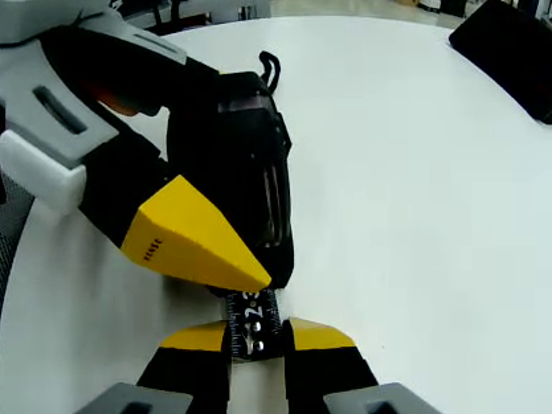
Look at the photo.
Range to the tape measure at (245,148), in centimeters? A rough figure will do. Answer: 9 cm
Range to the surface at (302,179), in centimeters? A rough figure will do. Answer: 18 cm
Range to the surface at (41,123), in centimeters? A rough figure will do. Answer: 6 cm
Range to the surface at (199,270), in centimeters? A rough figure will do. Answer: 9 cm
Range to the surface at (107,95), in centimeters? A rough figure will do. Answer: 12 cm
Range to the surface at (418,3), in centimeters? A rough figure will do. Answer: 315 cm
